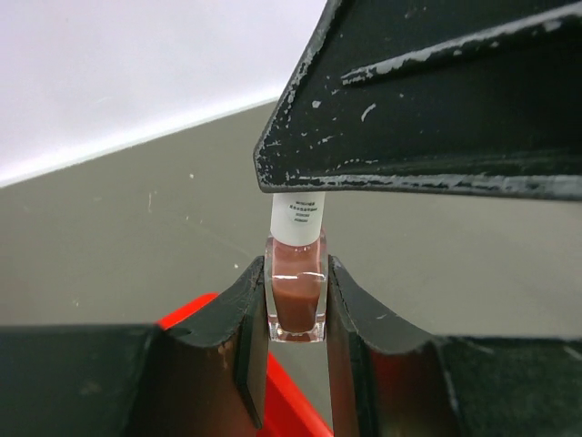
does the camera sit more than 20cm from the point at 452,330
Return JSON.
Answer: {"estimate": true}
does the camera sit more than 30cm from the point at 4,116
Return JSON.
Answer: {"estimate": true}
does the camera sit more than 30cm from the point at 188,269
Return JSON.
Answer: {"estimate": true}
